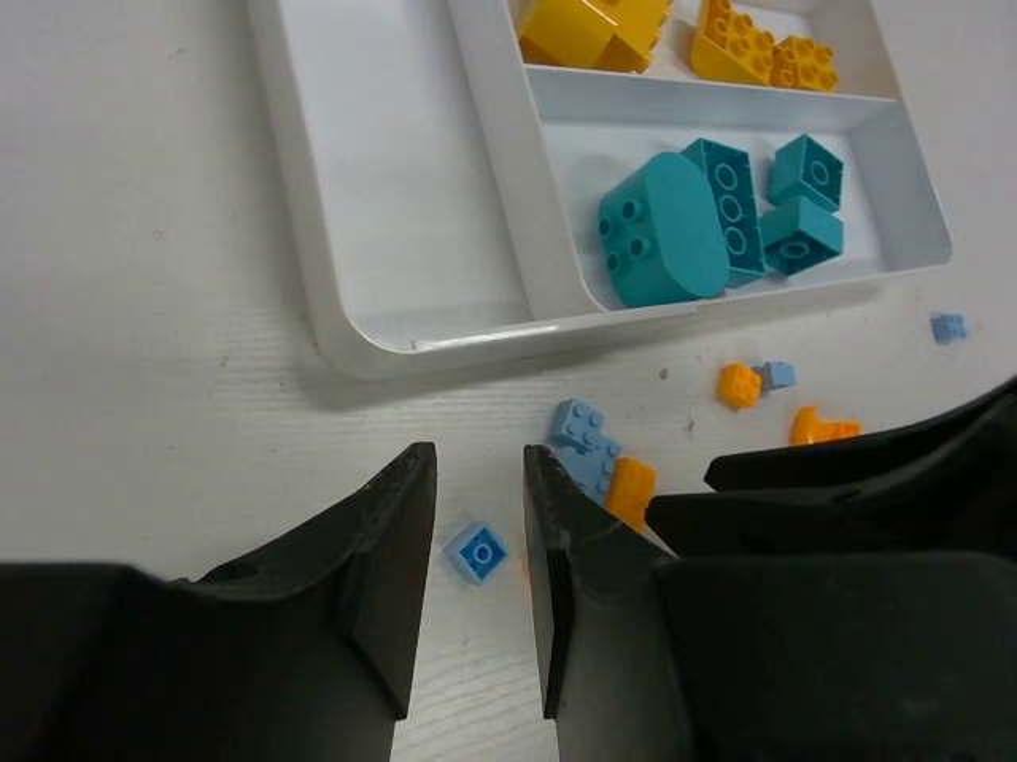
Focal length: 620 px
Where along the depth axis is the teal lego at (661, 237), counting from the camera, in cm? The depth is 24 centimetres.
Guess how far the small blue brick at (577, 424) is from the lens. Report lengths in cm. Maybe 24 centimetres.
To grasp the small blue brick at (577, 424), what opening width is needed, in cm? About 2 centimetres across.
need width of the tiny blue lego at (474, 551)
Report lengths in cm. Just about 2 centimetres.
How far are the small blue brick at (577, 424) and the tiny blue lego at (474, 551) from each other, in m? It comes to 0.06 metres.
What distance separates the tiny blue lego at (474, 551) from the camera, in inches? It's about 8 inches away.
